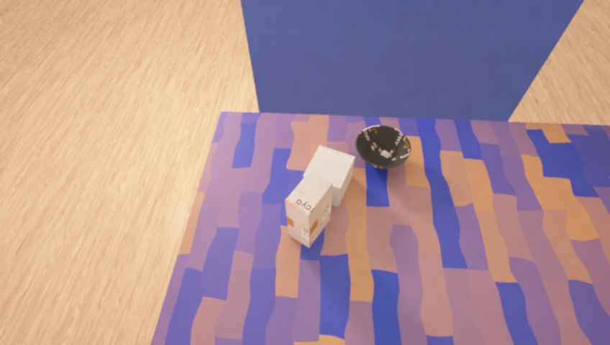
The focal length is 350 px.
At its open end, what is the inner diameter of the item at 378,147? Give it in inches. About 3.6 inches
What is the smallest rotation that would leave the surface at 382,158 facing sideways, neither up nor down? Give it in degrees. About 90°
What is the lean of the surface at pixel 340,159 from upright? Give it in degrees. About 90°
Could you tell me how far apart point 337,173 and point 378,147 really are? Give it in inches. About 5.3 inches
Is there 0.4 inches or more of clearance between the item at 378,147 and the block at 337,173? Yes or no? Yes
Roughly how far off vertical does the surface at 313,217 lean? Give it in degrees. About 0°
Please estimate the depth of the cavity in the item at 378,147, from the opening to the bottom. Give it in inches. About 1.4 inches
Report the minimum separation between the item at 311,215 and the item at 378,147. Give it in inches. About 4.2 inches
